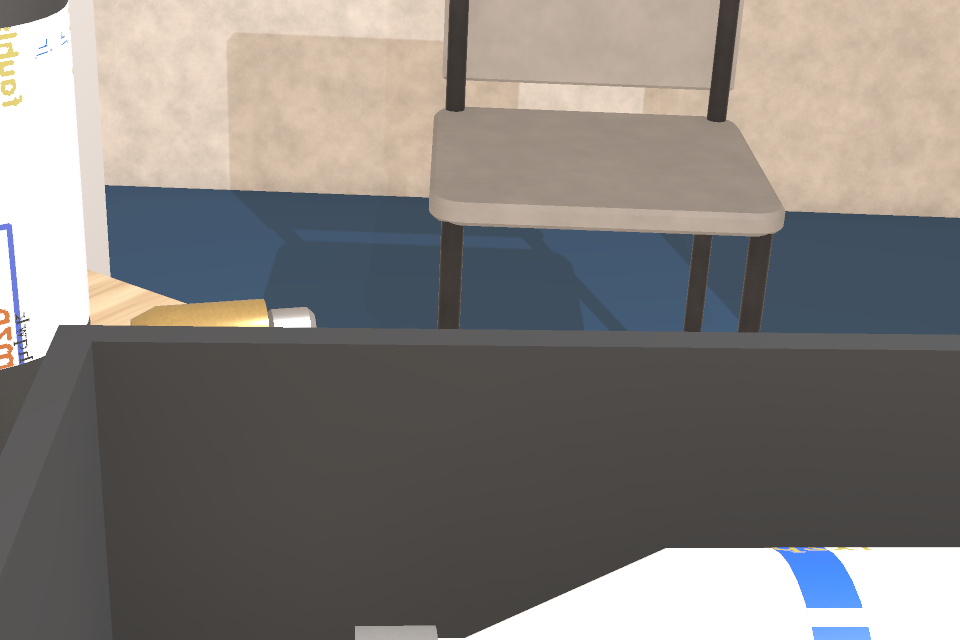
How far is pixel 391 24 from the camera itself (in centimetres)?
300.8

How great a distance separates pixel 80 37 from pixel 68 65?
98.6 cm

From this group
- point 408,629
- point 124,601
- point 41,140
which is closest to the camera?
point 408,629

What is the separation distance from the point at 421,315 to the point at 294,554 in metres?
2.33

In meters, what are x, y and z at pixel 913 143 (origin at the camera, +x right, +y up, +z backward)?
(0.910, 0.370, -3.123)

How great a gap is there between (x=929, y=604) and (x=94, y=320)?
29.0 centimetres

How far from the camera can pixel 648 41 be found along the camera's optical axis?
2114mm

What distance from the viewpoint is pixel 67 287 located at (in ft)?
1.11

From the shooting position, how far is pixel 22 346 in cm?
33.0

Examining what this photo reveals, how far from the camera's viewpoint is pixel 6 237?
0.32 meters

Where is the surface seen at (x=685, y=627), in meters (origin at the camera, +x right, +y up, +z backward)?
(0.031, -0.046, -0.223)

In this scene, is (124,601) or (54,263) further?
(54,263)

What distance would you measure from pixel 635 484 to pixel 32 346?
0.465ft

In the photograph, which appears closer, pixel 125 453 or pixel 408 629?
pixel 408 629

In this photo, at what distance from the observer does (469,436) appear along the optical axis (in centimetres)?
27.1

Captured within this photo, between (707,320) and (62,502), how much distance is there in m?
2.45

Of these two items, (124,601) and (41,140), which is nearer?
(124,601)

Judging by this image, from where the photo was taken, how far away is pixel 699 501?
11.05 inches

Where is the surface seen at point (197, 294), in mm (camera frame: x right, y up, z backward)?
(-502, 45, -2645)

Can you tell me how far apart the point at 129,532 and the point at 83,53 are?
3.495 feet

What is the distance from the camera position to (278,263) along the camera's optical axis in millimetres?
2792

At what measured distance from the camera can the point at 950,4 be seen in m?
3.00

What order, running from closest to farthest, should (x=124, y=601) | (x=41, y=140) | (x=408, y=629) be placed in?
(x=408, y=629) → (x=124, y=601) → (x=41, y=140)
